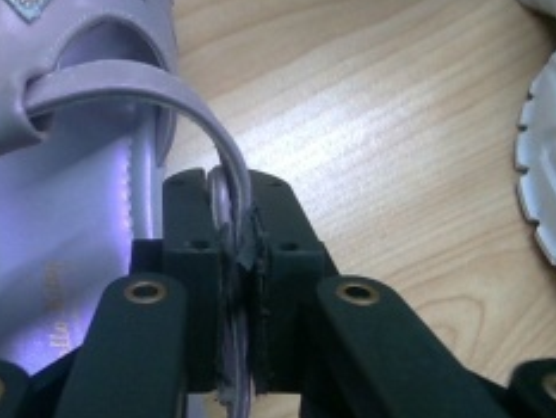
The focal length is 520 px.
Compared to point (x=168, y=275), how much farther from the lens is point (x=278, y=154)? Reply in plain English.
Measured from the camera, point (x=278, y=154) sits behind point (x=168, y=275) by 3.3 inches.
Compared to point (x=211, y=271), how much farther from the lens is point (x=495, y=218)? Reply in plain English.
Measured from the camera, point (x=495, y=218) sits behind point (x=211, y=271) by 3.9 inches.
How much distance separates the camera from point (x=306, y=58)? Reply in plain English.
Point (x=306, y=58) has a depth from the camera of 7.3 inches.
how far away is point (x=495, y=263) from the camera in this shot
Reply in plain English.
The photo places point (x=495, y=263) at a depth of 6.9 inches.
